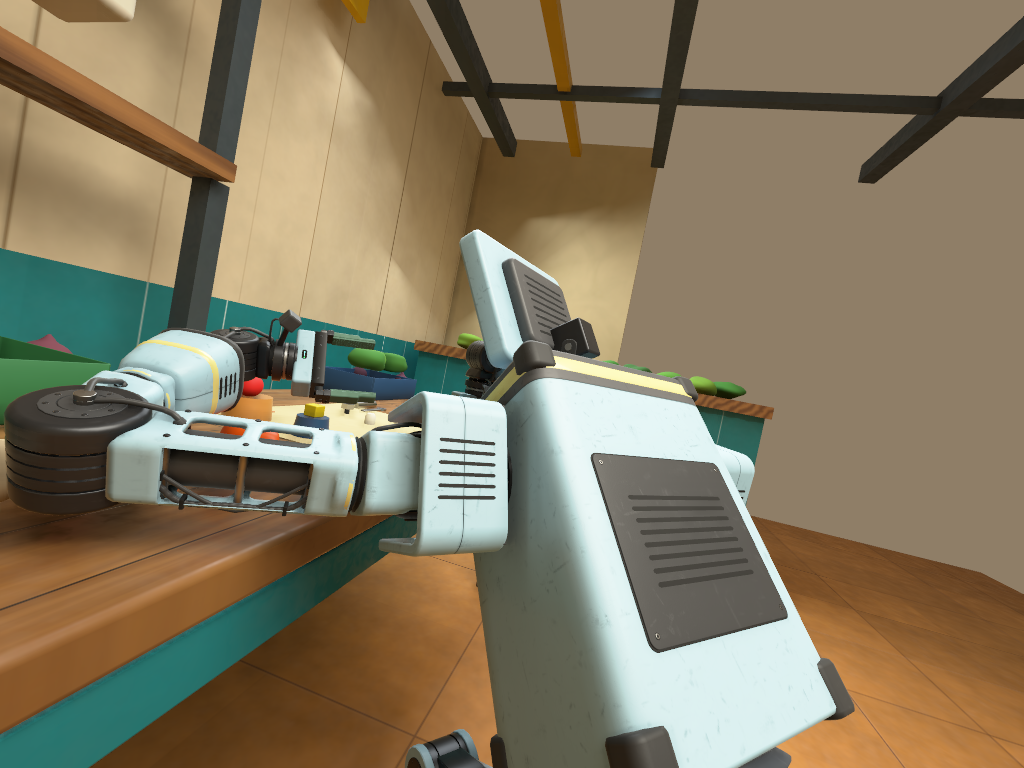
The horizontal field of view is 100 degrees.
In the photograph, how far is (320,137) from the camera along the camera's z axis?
2.023m

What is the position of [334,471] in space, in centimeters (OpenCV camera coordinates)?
(-18.4, 9.1, 44.6)

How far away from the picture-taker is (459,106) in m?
3.262

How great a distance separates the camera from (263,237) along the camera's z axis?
72.11 inches

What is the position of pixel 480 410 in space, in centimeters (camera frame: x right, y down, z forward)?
(-3.6, 3.1, 49.7)

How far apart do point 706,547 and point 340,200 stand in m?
2.360

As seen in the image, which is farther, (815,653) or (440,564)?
(440,564)

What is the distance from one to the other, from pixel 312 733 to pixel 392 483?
1128 millimetres

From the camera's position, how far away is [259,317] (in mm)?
1893

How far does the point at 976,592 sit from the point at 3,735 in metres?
5.385

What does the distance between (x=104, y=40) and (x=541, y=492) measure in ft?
5.781

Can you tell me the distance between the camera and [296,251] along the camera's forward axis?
2.020 meters

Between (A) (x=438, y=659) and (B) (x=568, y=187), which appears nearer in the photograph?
(A) (x=438, y=659)

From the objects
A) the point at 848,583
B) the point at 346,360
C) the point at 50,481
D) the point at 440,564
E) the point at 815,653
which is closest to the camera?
the point at 50,481

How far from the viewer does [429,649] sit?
154.7 centimetres

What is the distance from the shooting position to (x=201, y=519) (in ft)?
1.695

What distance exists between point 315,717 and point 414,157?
9.537ft

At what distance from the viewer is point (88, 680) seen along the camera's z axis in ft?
1.091

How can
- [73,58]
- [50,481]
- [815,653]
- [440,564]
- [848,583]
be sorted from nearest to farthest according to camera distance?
[50,481] < [815,653] < [73,58] < [440,564] < [848,583]

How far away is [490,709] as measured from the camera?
133.2 cm

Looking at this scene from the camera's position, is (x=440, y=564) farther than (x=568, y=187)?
No

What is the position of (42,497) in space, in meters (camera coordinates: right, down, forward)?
(-0.401, 0.097, 0.367)

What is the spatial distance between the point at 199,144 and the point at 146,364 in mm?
943
